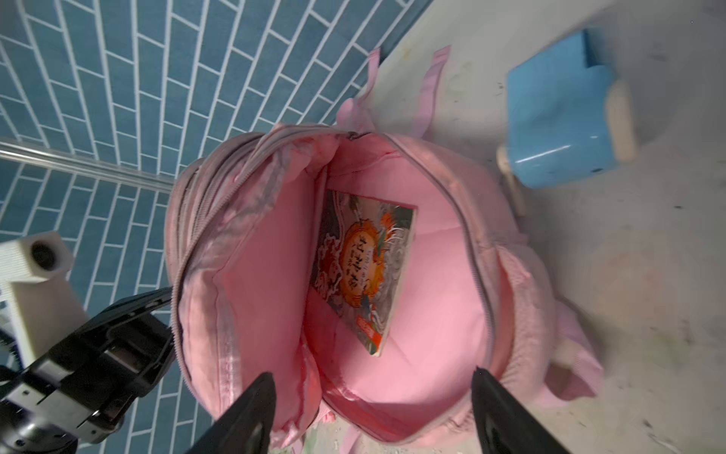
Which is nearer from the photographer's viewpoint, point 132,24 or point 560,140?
point 560,140

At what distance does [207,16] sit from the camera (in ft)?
1.285

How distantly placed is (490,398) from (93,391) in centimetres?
24.4

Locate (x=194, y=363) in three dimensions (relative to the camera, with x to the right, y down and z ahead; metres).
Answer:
(-0.113, 0.076, 0.164)

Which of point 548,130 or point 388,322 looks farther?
point 388,322

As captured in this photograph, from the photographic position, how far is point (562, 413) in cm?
19.0

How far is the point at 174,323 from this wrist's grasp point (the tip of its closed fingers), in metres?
0.144

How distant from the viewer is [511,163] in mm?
198

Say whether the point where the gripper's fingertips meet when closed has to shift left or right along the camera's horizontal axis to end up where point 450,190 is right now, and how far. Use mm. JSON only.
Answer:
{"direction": "right", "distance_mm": 59}

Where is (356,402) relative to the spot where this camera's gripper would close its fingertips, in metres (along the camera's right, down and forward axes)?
(-0.013, 0.118, 0.184)

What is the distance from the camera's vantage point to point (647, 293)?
166 millimetres

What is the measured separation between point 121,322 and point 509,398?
24.5 cm

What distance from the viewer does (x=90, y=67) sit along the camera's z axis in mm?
450

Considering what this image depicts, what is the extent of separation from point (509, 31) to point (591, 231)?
214mm

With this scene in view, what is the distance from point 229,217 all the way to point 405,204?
0.542 ft

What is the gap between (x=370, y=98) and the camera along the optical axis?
461 millimetres

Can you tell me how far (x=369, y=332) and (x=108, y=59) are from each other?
0.611 meters

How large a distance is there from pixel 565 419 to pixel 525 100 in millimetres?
225

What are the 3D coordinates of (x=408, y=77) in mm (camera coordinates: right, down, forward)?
(60, -225, 385)

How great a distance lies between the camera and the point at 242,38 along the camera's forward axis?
424mm

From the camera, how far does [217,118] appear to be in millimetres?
571

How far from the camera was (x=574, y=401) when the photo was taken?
18.6cm

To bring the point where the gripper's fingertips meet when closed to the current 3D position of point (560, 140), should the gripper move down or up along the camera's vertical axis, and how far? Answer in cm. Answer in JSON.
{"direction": "up", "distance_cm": 11.2}

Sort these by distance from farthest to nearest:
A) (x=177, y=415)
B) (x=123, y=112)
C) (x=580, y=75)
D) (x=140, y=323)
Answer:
(x=177, y=415)
(x=123, y=112)
(x=140, y=323)
(x=580, y=75)

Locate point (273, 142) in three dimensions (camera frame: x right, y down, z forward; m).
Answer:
(-0.075, -0.070, 0.201)

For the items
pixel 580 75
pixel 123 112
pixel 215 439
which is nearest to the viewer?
pixel 215 439

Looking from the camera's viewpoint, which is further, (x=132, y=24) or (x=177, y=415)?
(x=177, y=415)
